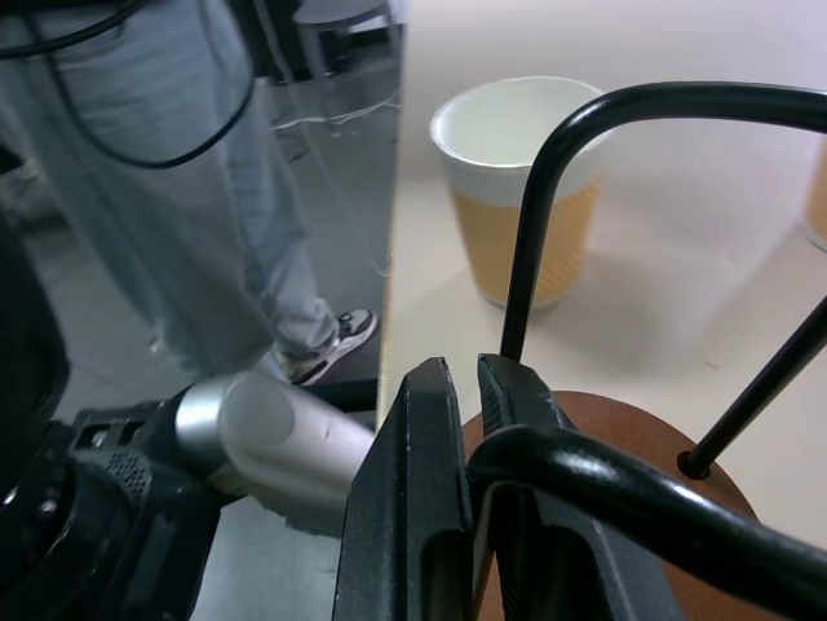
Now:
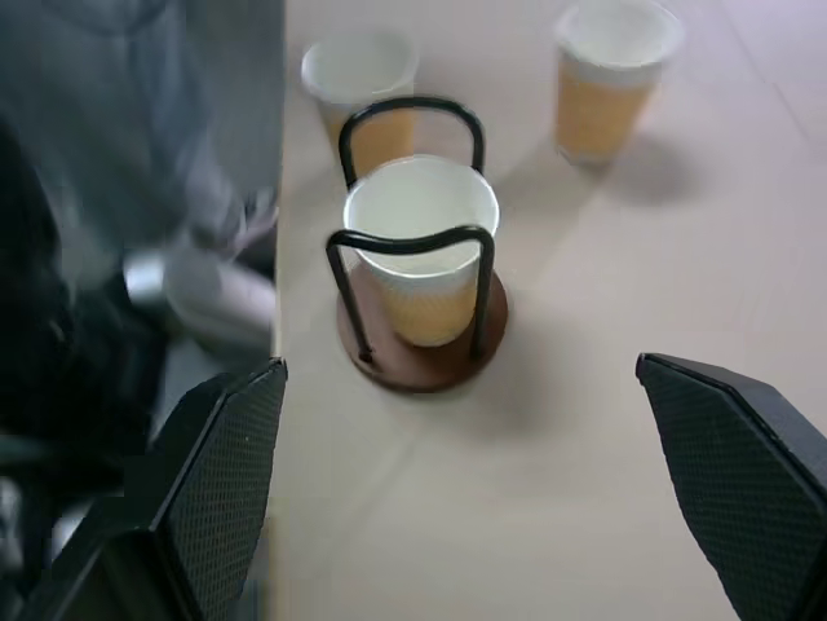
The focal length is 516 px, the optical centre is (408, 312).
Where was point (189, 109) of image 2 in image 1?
[287, 222]
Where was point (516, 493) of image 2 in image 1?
out of view
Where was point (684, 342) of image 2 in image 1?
out of view
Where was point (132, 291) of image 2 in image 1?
[181, 428]
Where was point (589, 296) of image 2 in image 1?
out of view
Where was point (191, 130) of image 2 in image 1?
[288, 244]
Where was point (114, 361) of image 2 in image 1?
[127, 539]
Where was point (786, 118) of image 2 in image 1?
out of view
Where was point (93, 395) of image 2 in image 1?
[83, 597]
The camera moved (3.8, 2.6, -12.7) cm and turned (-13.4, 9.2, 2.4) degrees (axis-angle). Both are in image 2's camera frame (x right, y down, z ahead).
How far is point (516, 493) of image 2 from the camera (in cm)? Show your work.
Match in image 1: out of view, so can't triangulate
Estimated depth ≈ 26.7 cm
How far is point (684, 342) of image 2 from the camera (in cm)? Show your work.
Match in image 1: out of view, so can't triangulate
Estimated depth ≈ 30.0 cm
